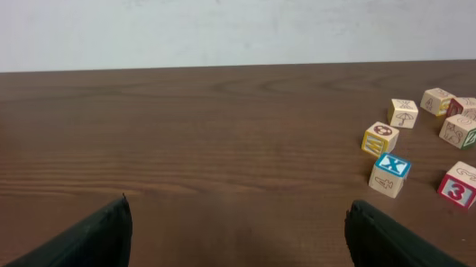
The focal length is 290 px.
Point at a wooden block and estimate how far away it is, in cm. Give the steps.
Location: (460, 132)
Endpoints: (454, 144), (466, 118)
Apparent size = sqrt((466 - 454)^2 + (144 - 118)^2) = 29 px
True size: about 3.7 cm
Depth = focal length * true size / apparent size = 290 * 3.7 / 29 = 37.0 cm
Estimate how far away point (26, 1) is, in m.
0.542
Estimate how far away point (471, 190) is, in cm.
27.8
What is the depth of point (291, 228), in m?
0.277
